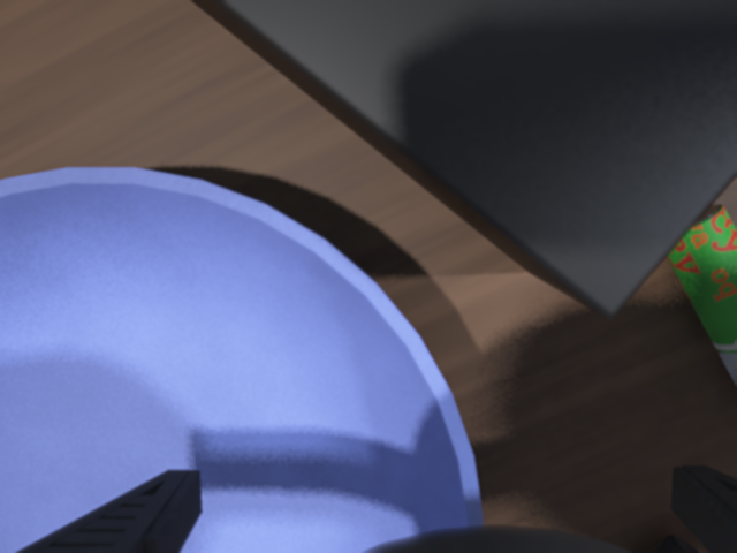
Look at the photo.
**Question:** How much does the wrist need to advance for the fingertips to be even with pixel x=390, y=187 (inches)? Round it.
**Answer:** 1 inch

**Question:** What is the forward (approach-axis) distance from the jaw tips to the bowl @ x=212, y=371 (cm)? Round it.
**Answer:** 2 centimeters

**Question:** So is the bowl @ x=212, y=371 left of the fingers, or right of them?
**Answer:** left

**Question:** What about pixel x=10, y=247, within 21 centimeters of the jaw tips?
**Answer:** yep

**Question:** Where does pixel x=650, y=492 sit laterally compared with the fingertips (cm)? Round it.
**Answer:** right by 5 centimeters

